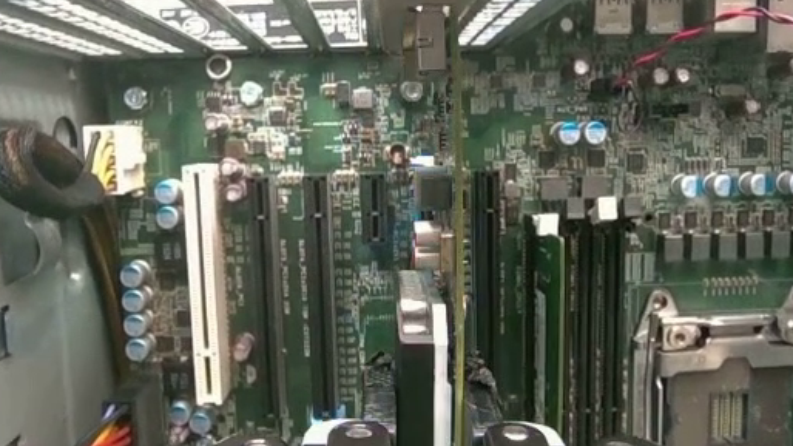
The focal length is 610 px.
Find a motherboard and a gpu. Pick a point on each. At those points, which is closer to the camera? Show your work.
Motherboard: pixel (644, 128), depth ≈ 22.5 cm
Gpu: pixel (421, 352), depth ≈ 12.7 cm
Comparison: 12.7 < 22.5
Answer: gpu
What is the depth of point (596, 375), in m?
0.23
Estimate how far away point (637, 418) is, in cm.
23.3
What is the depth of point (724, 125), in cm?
22.6
